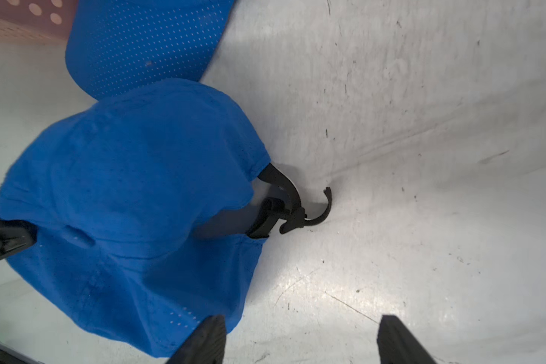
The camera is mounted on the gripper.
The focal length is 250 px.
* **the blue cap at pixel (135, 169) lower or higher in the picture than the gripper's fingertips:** higher
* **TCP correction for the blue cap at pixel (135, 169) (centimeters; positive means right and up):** -8, 4
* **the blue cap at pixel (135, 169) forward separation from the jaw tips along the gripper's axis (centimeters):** 4
